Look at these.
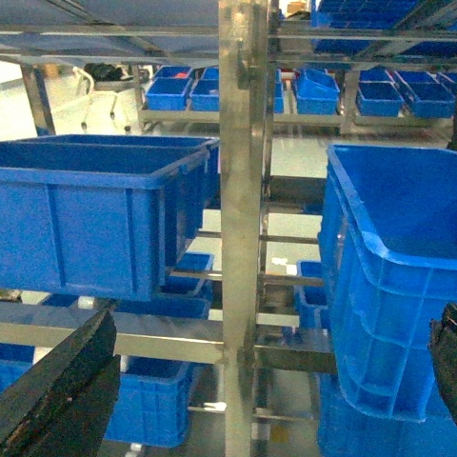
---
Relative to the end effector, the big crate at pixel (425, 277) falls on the right.
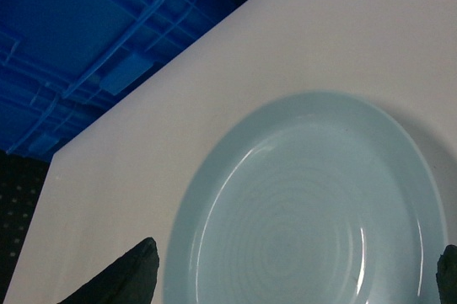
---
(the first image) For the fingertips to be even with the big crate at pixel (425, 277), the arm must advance 0.153 meters.
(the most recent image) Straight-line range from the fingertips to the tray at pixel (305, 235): 0.088 meters.
